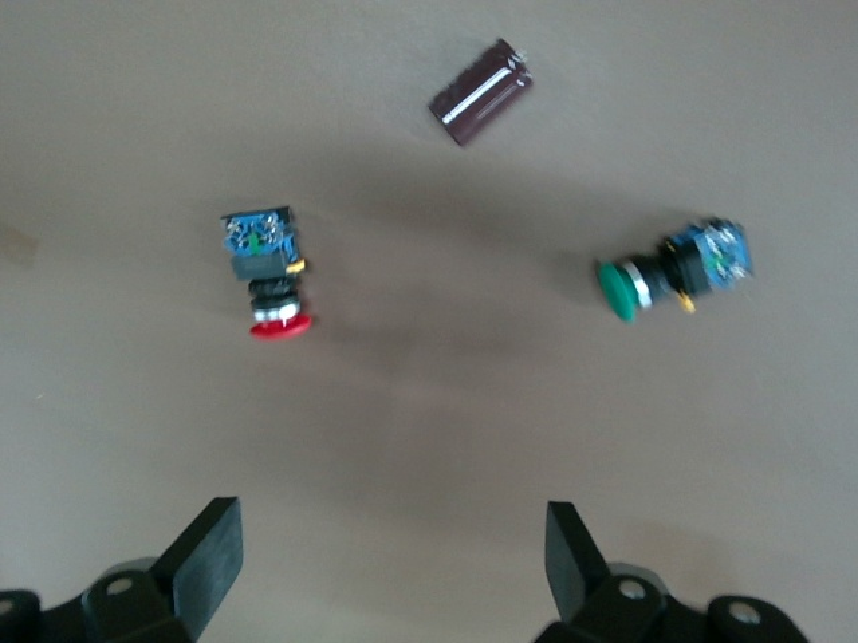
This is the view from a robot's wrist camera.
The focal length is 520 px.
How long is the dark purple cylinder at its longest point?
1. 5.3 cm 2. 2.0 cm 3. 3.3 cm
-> 1
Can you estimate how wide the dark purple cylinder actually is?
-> 2.8 cm
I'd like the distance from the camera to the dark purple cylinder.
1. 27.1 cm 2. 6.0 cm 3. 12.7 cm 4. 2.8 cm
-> 1
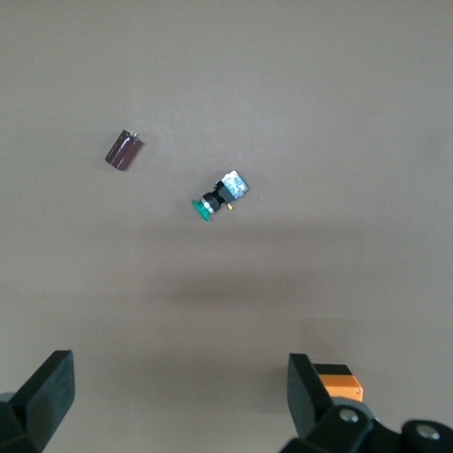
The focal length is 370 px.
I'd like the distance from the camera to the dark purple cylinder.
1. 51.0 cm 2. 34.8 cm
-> 1
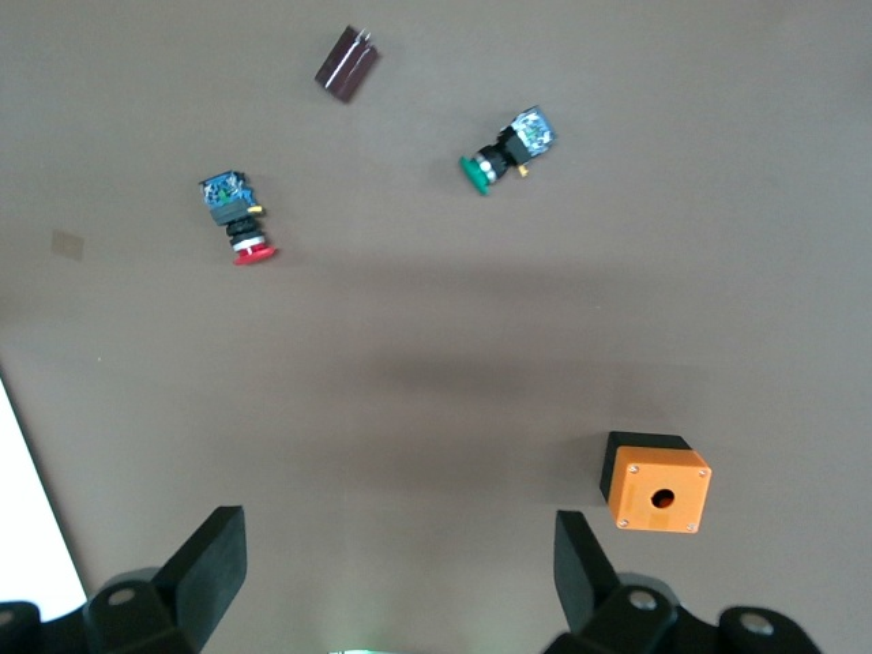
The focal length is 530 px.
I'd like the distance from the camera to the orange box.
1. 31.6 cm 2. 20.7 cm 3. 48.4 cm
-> 3
